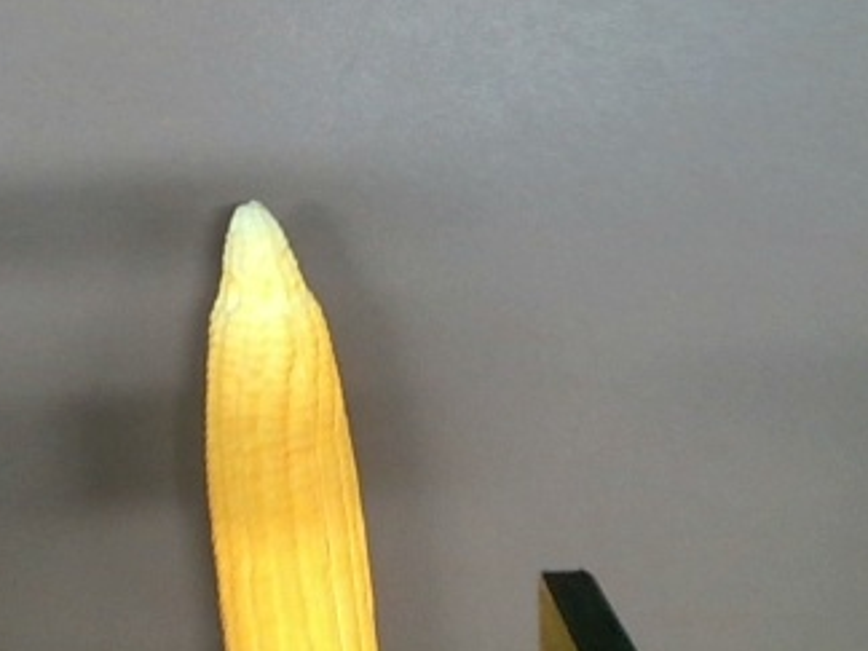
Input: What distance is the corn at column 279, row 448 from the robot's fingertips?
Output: 13 cm
